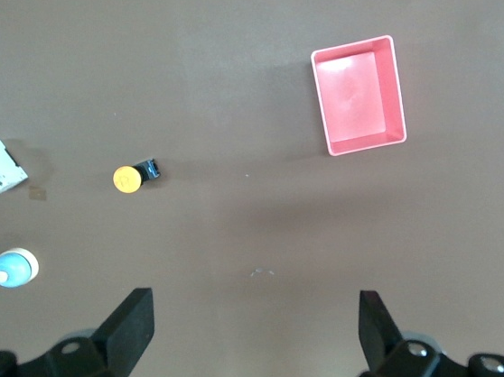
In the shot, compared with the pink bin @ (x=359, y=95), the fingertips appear lower.
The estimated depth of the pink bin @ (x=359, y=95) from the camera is 53.8 centimetres.
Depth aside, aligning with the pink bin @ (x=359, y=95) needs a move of 13.1 centimetres to the right and 13.4 centimetres up.
